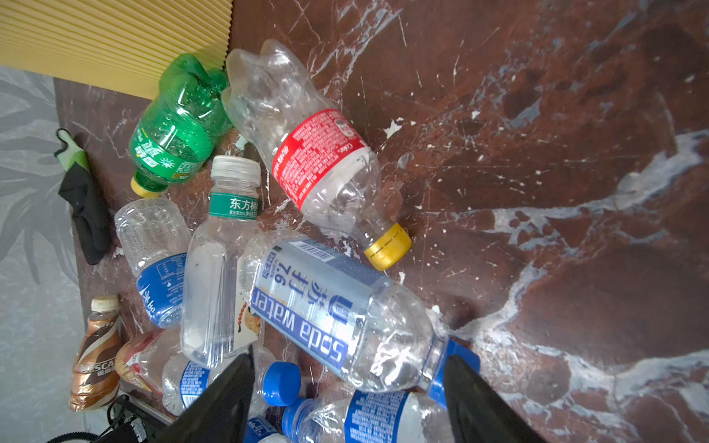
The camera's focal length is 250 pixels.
Would `dist(the green bottle at <180, 128>) > dist(the soda bottle at <318, 157>)` evaluate to true, with dist measured from the camera? yes
Which side of the soda bottle at <318, 157> needs a block so the green bottle at <180, 128> can't slide sideways into it, left or right, from the camera's view? left
Moving the green bottle at <180, 128> away from the photo's centre by pushing: which side is the pusher on, left or right? right
